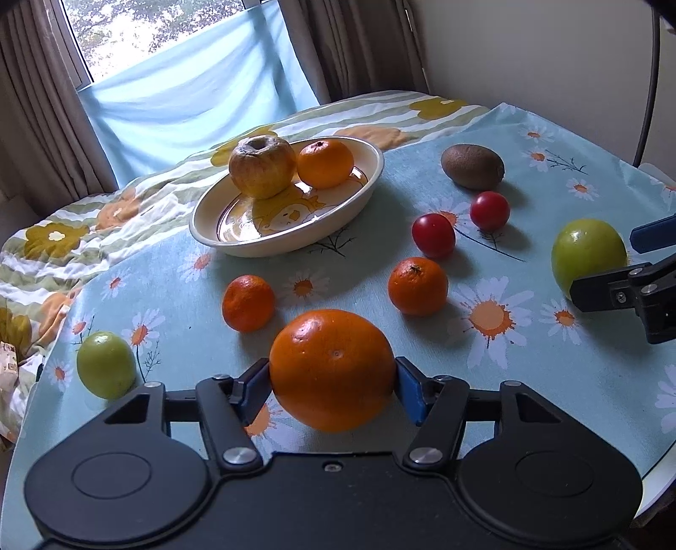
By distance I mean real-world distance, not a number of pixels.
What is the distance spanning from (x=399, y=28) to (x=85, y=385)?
63.81 inches

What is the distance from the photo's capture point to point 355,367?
0.123m

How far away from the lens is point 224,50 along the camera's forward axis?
1.099 metres

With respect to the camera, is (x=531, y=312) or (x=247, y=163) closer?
(x=531, y=312)

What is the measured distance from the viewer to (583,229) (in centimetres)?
13.9

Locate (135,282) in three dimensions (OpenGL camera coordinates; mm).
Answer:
(-223, 13, -306)

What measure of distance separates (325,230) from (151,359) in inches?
6.89

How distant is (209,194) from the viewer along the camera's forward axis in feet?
1.047

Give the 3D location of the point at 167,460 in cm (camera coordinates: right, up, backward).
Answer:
(-3.6, -3.6, -5.5)

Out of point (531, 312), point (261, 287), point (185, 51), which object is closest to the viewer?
point (531, 312)

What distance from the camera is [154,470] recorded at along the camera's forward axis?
50 millimetres

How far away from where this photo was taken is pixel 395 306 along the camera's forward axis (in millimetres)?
185

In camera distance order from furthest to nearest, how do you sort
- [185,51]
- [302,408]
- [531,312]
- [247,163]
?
1. [185,51]
2. [247,163]
3. [531,312]
4. [302,408]

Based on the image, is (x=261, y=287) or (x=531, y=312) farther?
(x=261, y=287)

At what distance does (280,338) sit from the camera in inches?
5.42

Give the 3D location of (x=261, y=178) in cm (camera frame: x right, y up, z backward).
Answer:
(-7.0, 11.2, -28.8)

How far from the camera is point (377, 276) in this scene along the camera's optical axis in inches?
8.67

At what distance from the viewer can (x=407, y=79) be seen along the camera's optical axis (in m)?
1.234

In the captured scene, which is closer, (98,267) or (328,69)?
(98,267)

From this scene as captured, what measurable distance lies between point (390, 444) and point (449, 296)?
100 mm

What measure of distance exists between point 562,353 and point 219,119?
1634 millimetres

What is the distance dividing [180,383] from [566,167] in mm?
421

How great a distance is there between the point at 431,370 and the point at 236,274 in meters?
0.178
